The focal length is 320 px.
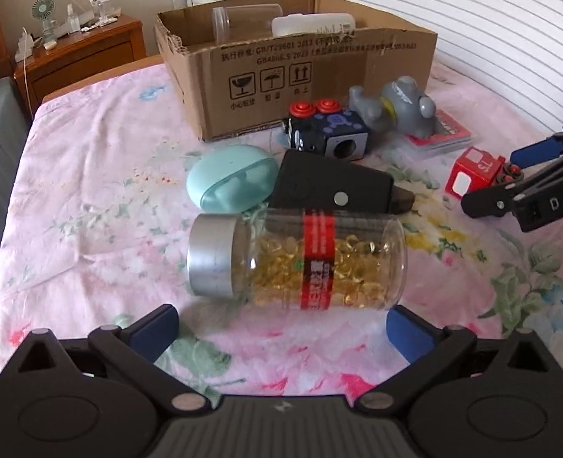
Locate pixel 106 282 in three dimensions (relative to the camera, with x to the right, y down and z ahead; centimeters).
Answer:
(-9.8, 3.0, 15.9)

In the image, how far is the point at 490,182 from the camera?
180mm

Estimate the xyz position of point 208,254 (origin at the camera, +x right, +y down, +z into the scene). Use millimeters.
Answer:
(-30, 11, 128)

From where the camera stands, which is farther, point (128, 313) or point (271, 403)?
point (128, 313)

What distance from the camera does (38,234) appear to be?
179 mm

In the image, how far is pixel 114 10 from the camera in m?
0.93

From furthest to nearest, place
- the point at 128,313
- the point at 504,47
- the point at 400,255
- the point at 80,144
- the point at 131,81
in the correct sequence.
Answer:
1. the point at 504,47
2. the point at 131,81
3. the point at 80,144
4. the point at 128,313
5. the point at 400,255

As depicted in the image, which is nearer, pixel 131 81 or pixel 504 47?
pixel 131 81

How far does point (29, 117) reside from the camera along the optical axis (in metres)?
0.77

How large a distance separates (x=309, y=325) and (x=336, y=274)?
0.04 metres

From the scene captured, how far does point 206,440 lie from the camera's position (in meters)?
0.05

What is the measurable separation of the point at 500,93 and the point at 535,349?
0.55 metres

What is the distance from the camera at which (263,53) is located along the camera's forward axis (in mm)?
201

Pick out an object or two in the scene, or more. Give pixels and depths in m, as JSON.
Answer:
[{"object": "flowered bed sheet", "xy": [85, 218], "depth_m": 0.188}]

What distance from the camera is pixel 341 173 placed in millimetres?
179

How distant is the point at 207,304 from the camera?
0.504ft

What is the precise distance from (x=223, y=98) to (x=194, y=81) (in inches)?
1.07

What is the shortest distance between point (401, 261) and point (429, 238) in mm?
66
